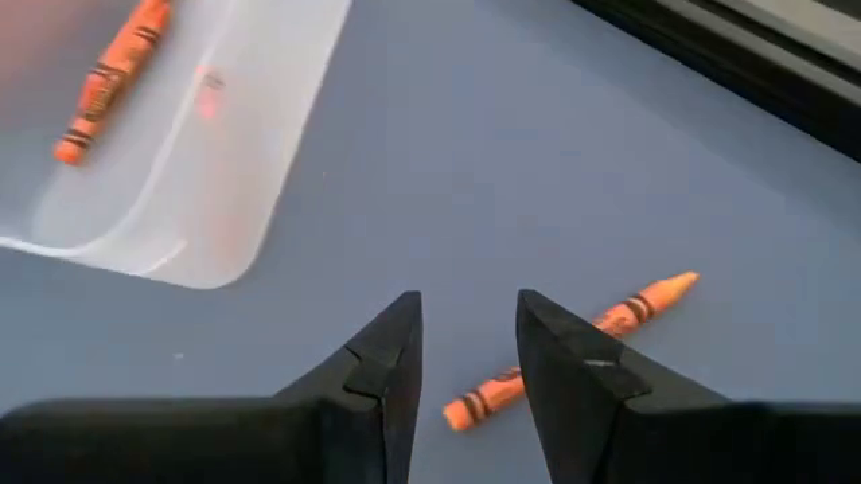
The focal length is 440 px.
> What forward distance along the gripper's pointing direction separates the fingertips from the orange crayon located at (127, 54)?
13.3 cm.
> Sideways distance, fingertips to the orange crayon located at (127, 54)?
Left 15.8 cm.
